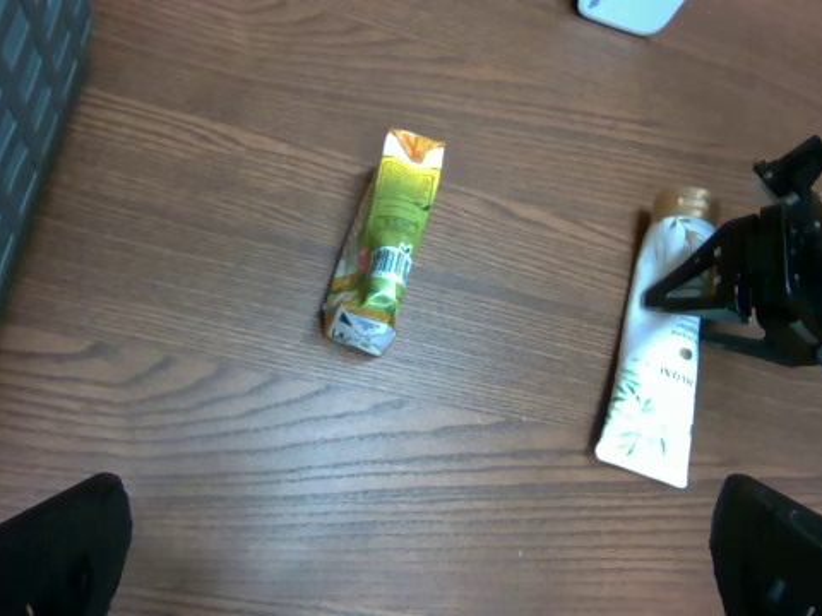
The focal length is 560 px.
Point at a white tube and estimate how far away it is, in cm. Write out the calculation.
Location: (643, 445)
Opposite edges: (623, 330), (698, 339)
Span in pixels = √((698 − 623)² + (339 − 330)²) = 76 px
Actual span ≈ 5.1 cm
Distance from the camera = focal length × actual span / span in pixels = 560 × 5.1 / 76 = 37.6 cm
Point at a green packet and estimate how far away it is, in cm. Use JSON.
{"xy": [362, 308], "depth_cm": 30.9}
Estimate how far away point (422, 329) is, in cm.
37.0
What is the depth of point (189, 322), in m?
0.332
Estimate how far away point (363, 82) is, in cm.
41.7
